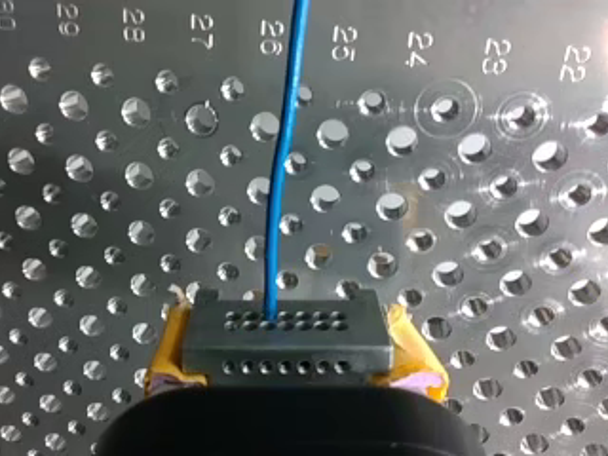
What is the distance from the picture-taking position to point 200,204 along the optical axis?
18.2 centimetres

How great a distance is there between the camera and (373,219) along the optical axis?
6.96 inches

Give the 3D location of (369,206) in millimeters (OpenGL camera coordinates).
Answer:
(20, 7, -175)

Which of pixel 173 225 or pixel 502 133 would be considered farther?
pixel 173 225

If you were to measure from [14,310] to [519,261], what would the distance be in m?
0.176

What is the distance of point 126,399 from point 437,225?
13.6 centimetres

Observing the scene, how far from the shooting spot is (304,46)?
160mm

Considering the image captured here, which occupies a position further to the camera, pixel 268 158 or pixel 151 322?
pixel 151 322

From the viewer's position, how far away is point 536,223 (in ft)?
0.563

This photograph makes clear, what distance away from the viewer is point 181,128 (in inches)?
6.80

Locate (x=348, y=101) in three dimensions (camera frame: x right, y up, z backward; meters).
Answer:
(0.013, 0.036, -0.164)

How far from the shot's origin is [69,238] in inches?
7.58

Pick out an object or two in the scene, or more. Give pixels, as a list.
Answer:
- blue cable (282, 171)

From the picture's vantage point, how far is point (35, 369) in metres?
0.217

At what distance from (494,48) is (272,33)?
0.194 feet

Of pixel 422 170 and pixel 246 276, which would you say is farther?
pixel 246 276

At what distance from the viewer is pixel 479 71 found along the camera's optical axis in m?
0.157

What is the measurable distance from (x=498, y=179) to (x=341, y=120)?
48 mm
